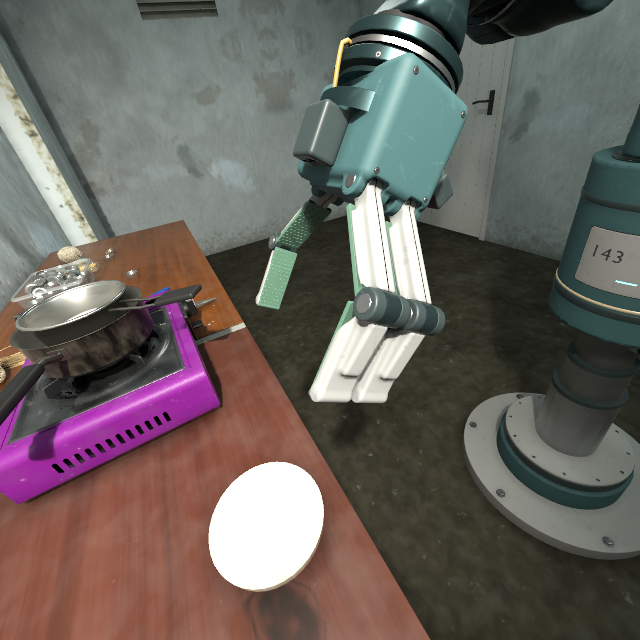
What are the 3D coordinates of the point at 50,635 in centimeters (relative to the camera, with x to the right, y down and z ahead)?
(-24.0, 28.1, 27.5)

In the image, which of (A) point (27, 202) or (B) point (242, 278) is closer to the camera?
(A) point (27, 202)

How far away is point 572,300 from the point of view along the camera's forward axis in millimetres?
685

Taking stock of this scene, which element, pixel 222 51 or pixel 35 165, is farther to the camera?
pixel 222 51

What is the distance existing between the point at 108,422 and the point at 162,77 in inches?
128.41

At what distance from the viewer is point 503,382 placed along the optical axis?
4.531 ft

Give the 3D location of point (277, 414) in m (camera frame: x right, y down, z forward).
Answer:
(-0.062, 0.137, 0.448)

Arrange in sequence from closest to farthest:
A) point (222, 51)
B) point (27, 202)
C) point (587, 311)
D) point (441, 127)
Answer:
1. point (441, 127)
2. point (587, 311)
3. point (27, 202)
4. point (222, 51)

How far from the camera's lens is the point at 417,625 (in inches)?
9.78

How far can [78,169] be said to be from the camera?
260.2 cm

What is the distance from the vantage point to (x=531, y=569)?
0.84 m

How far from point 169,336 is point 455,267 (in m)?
2.28

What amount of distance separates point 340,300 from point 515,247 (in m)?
1.52

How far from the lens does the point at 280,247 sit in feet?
1.10

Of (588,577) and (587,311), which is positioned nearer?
(587,311)

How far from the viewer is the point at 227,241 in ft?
11.22

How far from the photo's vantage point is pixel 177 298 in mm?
412

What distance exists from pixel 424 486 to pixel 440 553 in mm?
194

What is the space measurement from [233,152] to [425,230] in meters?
2.07

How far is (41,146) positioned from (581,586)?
2740 mm

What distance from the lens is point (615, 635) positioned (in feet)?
2.37

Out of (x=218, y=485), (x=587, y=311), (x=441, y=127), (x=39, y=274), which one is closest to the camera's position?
(x=441, y=127)

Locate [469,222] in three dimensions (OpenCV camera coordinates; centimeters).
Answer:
(134.3, -87.6, 277.2)
